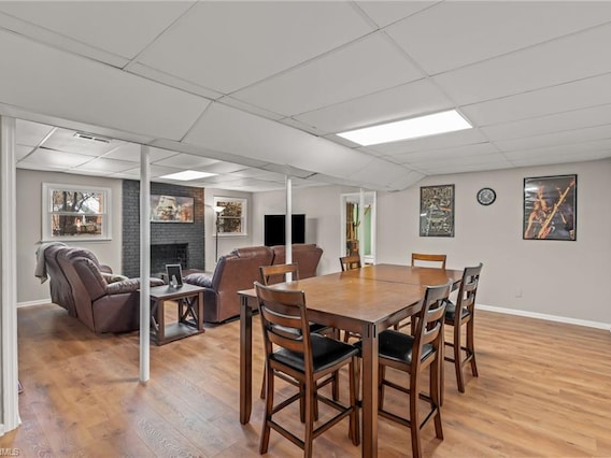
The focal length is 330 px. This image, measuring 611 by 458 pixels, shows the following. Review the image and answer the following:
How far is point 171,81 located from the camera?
2.10 meters

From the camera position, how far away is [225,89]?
2224 millimetres

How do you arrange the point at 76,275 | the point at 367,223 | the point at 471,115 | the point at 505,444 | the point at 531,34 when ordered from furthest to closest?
the point at 367,223 → the point at 76,275 → the point at 471,115 → the point at 505,444 → the point at 531,34

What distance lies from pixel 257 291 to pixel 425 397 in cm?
129

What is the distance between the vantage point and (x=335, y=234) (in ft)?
22.3

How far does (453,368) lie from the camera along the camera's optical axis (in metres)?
2.99

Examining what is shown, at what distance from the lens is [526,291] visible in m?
4.59

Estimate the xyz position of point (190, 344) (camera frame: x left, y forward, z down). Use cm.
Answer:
(122, 360, 123)

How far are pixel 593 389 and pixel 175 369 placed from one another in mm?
3469

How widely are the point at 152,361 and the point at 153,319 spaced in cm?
75

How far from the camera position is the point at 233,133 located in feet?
9.46

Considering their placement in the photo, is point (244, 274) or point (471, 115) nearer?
point (471, 115)

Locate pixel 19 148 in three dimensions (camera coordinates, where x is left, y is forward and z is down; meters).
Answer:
(3.24, 3.90, -0.91)

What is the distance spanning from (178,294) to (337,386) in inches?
86.4

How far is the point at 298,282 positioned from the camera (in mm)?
2754

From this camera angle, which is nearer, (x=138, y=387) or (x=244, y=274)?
(x=138, y=387)

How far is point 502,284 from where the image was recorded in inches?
189

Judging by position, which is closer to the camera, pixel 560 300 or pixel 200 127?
pixel 200 127

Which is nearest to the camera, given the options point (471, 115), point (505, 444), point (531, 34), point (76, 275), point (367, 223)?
point (531, 34)

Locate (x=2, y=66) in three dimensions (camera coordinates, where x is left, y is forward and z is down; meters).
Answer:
(1.51, 1.72, -0.82)

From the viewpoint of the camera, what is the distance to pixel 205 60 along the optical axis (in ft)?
5.96

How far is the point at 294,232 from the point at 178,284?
337 centimetres

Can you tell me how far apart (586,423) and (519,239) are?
300cm
